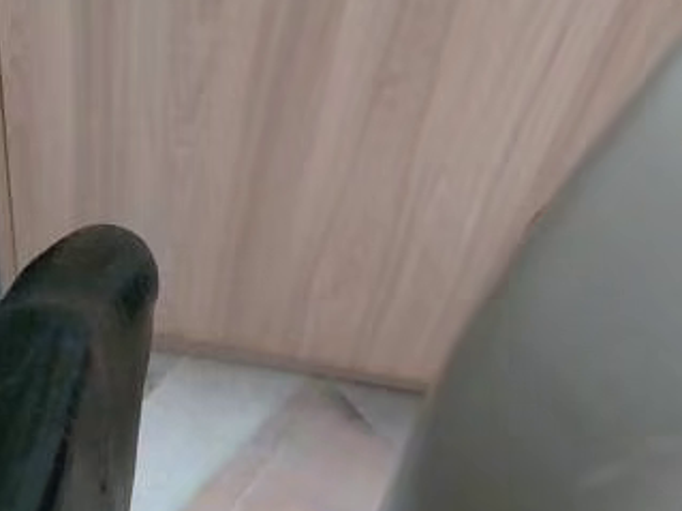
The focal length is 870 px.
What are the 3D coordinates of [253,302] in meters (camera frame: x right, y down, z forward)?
(-0.088, 0.046, 0.848)

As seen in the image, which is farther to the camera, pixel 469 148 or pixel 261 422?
pixel 261 422

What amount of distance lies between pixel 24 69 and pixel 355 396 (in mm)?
519

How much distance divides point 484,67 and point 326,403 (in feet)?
1.480

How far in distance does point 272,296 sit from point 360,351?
121mm

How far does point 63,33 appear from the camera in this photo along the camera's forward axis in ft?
2.069

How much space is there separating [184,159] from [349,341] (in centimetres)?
27.7

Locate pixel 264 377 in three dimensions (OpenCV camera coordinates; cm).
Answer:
(-8.8, 13.7, 96.2)

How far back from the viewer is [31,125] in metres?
0.695

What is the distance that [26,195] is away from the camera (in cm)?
75.2

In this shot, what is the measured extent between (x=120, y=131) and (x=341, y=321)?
300mm

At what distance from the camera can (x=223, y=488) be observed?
0.861 meters

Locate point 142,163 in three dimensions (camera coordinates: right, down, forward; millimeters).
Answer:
(-171, -79, 724)

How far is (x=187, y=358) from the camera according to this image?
3.139 feet

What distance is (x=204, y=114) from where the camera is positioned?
2.255ft

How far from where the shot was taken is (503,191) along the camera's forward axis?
74.2 cm

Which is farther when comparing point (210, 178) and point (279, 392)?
point (279, 392)

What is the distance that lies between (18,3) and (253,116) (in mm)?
199

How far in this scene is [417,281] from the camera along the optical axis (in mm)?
823

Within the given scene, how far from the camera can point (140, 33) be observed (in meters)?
0.631

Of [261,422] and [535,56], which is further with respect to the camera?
[261,422]
